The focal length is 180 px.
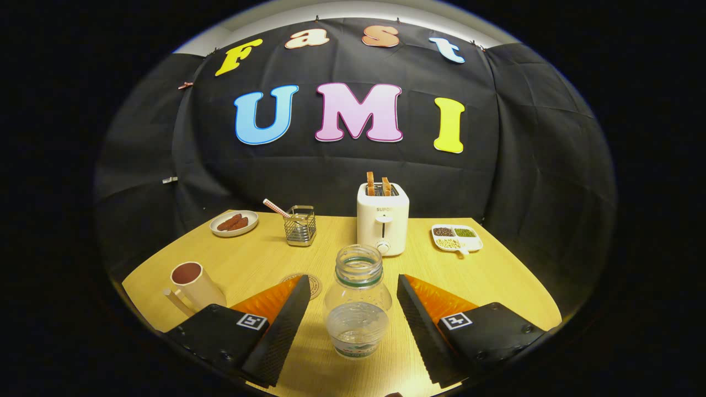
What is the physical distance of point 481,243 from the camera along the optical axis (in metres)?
0.420

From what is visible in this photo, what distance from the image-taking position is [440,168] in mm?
666

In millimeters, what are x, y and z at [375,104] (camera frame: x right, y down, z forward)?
(69, -441, 580)

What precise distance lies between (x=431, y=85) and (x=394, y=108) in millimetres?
235

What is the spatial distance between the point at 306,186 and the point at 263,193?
8.28 inches

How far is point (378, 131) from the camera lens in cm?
61.4

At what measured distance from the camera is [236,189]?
2.323 feet

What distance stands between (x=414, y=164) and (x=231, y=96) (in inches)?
36.60

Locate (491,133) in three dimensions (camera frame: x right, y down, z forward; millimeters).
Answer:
(634, -395, 614)

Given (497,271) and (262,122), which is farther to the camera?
(262,122)

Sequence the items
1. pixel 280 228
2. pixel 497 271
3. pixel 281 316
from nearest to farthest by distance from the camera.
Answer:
1. pixel 281 316
2. pixel 497 271
3. pixel 280 228

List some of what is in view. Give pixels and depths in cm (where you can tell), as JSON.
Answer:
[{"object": "bottle", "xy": [358, 300], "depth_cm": 11.5}, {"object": "toaster", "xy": [383, 218], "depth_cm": 37.2}, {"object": "round coaster", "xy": [309, 284]}, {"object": "wire holder", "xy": [300, 225]}, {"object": "worktop", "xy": [496, 275], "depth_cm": 29.5}, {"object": "cup", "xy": [193, 284]}]

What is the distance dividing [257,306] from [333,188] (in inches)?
24.33

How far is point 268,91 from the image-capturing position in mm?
545

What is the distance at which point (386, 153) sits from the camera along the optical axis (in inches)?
25.25

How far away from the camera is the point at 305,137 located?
61.5cm

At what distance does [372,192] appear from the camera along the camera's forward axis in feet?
1.388
